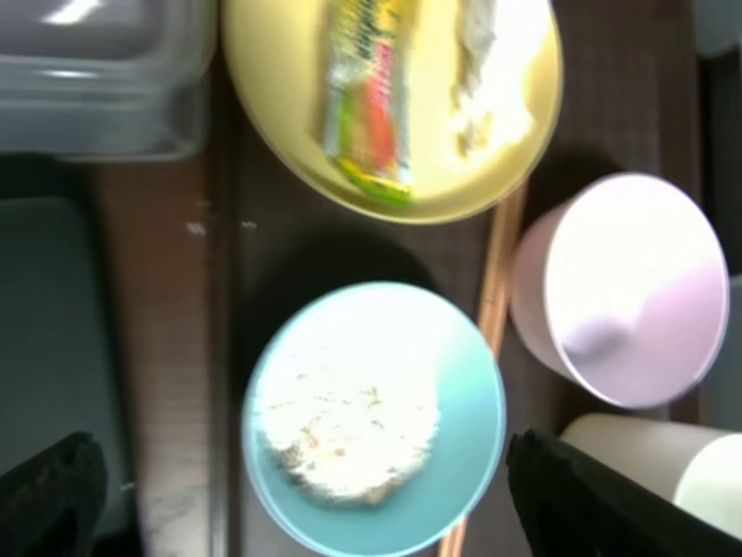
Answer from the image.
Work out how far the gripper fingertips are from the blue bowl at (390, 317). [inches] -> Around 6.1 inches.
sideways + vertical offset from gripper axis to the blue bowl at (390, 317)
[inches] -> Right: 1.7 inches, down: 2.0 inches.
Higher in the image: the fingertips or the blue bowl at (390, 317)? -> The blue bowl at (390, 317).
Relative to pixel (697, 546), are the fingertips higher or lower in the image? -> Higher.
